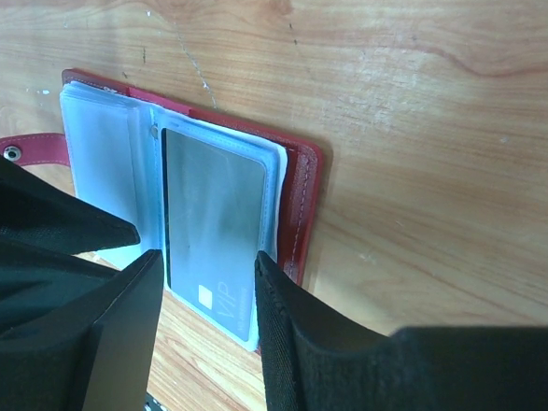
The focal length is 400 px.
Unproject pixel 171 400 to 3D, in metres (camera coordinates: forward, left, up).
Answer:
(0.268, 0.071, -0.134)

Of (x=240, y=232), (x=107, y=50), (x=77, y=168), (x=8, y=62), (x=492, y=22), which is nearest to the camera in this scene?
(x=492, y=22)

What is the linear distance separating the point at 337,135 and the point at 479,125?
3.8 centimetres

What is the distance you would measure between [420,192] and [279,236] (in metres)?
0.051

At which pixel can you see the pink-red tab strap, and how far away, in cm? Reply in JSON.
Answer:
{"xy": [29, 150], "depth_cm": 22.7}

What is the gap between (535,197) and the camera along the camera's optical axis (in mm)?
103

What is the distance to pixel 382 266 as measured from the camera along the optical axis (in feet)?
0.439

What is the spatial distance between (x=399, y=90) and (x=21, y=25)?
22.5 centimetres

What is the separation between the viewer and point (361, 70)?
0.380 ft

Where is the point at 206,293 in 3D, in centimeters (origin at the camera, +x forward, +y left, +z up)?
(18.0, 3.1, -4.0)

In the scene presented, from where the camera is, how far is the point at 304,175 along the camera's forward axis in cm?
13.4

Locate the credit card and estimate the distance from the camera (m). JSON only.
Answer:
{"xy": [213, 210], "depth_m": 0.158}

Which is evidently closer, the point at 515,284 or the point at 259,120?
the point at 515,284

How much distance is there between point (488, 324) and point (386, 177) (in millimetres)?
50

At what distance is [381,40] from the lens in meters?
0.110

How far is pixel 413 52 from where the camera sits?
0.351 ft

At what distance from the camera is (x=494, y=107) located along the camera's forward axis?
10.1cm

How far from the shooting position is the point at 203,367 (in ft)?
0.738

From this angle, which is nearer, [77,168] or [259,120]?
[259,120]
